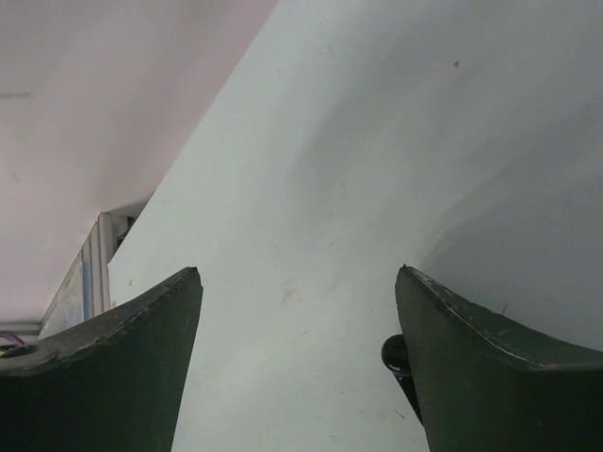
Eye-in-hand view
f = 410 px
Give the depth of the point at (402, 371) relative to the camera. I need it in mm.
=> 152
How far is the point at (269, 186) from where the picture was taken (mm)?
=> 235
What is the true 3D distance from the point at (313, 270) to the point at (297, 230) (mm)?
=> 25
